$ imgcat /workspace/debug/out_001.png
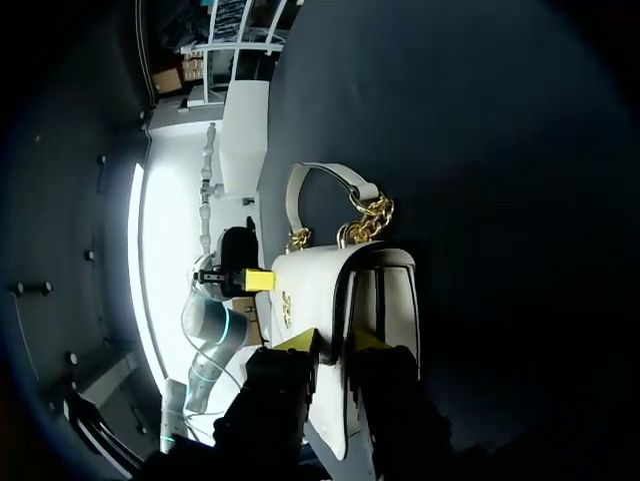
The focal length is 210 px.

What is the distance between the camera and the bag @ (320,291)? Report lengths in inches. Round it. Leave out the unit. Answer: 4
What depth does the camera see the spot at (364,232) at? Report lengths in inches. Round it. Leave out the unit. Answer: 5
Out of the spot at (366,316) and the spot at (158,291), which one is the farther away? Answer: spot at (158,291)
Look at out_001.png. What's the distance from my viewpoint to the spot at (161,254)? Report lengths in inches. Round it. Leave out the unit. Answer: 88
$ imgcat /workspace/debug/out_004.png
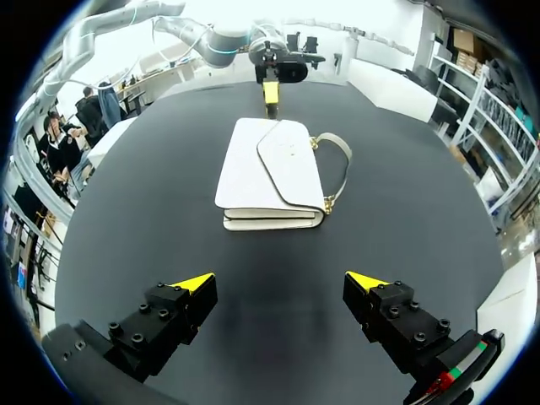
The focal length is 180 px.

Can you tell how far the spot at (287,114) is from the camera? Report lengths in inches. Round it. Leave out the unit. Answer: 17
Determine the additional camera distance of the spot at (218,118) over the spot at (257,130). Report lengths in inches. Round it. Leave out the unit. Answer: 6
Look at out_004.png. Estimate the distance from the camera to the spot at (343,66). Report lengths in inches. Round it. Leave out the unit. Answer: 67
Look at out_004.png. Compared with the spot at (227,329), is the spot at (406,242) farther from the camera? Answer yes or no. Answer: Yes.
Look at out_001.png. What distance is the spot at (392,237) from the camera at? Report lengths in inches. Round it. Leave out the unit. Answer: 5
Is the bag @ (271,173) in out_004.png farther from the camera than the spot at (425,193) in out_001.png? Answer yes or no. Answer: Yes.
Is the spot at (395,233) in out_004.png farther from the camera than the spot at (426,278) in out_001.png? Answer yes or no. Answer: Yes.
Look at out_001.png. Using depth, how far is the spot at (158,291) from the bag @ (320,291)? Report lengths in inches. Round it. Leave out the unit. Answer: 126
